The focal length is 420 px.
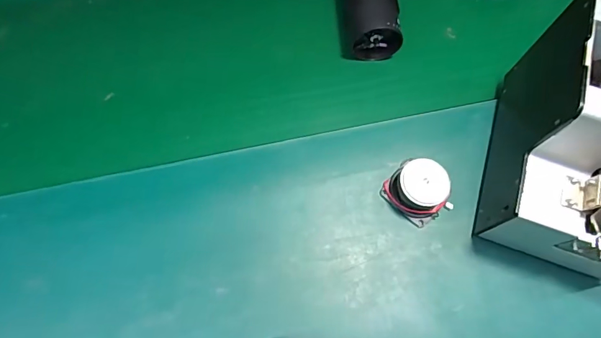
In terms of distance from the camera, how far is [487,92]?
17.57 inches

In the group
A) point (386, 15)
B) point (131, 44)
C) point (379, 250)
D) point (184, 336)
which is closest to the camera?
point (184, 336)

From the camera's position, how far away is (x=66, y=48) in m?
0.462

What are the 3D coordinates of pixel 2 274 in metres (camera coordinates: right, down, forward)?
(-0.256, 0.090, 0.359)

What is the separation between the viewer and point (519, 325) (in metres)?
0.363

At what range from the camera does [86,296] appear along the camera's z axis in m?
0.359

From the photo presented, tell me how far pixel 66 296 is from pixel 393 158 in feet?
1.051

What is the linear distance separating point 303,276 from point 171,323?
0.379 ft

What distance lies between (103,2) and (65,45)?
0.232 feet

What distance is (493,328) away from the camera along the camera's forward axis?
14.21 inches

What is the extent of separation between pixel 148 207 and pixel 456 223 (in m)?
0.285

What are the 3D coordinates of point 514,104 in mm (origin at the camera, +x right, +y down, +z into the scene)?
(203, -61, 400)

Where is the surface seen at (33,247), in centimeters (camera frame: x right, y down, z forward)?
(-23.7, 6.9, 36.9)

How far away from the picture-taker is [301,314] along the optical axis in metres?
0.361

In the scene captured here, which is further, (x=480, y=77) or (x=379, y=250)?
(x=480, y=77)

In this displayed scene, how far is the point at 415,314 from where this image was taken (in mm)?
365

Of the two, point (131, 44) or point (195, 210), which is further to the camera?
point (131, 44)

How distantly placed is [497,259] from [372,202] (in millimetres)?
119

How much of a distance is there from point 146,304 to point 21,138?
0.246m

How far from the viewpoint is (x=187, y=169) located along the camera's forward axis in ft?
1.263

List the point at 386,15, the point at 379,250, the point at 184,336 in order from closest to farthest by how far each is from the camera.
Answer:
the point at 184,336
the point at 379,250
the point at 386,15

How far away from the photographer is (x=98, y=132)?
0.459 metres

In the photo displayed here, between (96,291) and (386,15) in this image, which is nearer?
(96,291)
